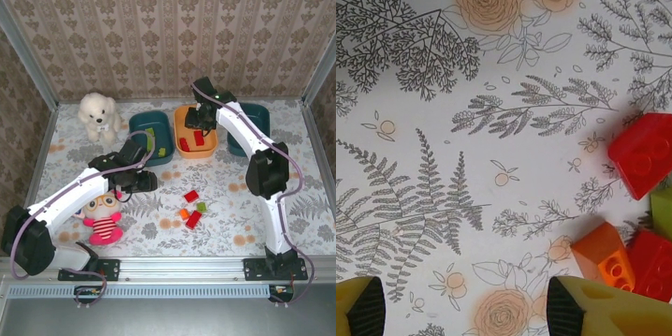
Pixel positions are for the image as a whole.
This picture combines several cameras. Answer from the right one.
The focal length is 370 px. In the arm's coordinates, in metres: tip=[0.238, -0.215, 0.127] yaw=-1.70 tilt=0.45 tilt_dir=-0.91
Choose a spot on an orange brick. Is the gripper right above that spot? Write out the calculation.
Orange brick: at (606, 257)
Going straight down, the gripper lands at: (397, 196)
Offset right in the picture ≈ 0.117 m
Offset up in the picture ≈ -0.042 m
Picture right, in the arm's axes = (cos(yaw), sin(yaw)) = (cos(-1.70), sin(-1.70)) = (-0.129, -0.992)
Picture up, in the arm's axes = (-sin(yaw), cos(yaw)) = (0.992, -0.129)
Move = offset right * picture right + offset up * picture up = 0.117 * (-0.129, -0.992) + (-0.042) * (0.992, -0.129) = (-0.057, -0.111) m
New position = tip + move = (0.238, -0.215) + (-0.057, -0.111) = (0.181, -0.326) m
Distance to move = sqrt((-0.057)^2 + (-0.111)^2) = 0.125 m
Lined up (within 0.02 m)? 0.125 >= 0.02, so no
